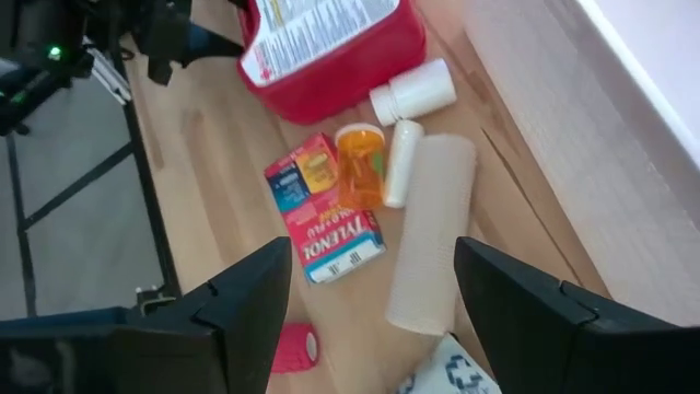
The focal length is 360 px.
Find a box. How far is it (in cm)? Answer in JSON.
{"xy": [334, 231], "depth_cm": 32.7}
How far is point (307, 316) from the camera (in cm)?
34.1
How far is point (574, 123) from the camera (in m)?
0.180
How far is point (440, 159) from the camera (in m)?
0.276
